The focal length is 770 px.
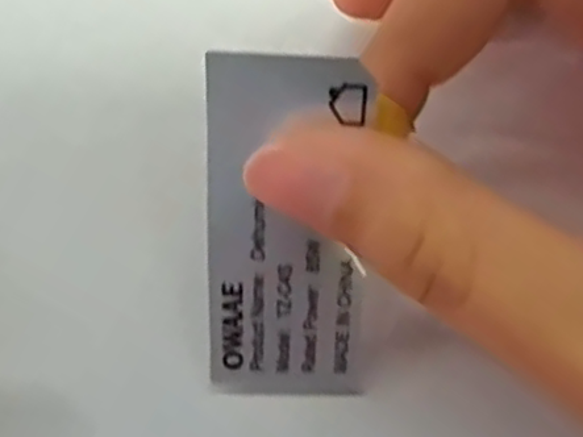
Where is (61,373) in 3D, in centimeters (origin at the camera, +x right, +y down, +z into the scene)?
(-3.8, 2.6, 12.7)

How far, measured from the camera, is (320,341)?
121mm

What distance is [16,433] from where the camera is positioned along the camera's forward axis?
0.414 feet

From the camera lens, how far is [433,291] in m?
0.094

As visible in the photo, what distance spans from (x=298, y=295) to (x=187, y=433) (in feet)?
0.113

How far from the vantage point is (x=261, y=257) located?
0.375ft

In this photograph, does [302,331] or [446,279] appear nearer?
[446,279]

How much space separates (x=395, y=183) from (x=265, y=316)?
0.116ft

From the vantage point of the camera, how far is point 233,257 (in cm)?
11.5

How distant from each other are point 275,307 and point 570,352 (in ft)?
0.150

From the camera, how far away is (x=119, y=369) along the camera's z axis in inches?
5.02

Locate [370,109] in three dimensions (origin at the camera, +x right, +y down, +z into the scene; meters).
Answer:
(0.011, -0.015, 0.104)

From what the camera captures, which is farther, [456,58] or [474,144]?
[474,144]

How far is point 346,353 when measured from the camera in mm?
122

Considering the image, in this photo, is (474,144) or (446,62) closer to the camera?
(446,62)

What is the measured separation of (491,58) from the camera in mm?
133

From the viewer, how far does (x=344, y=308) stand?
0.388ft

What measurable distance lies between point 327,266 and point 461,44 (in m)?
0.037

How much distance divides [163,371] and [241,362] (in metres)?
0.016

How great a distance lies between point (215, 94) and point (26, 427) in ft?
0.211

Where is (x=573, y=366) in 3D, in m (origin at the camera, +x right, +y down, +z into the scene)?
(0.032, 0.017, 0.088)
